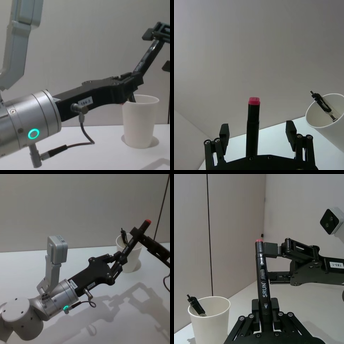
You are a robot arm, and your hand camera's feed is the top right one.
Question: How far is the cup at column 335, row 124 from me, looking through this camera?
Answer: Approximately 243 millimeters

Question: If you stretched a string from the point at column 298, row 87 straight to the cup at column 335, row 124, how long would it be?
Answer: Approximately 195 millimeters

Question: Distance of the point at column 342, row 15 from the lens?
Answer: Approximately 278 millimeters

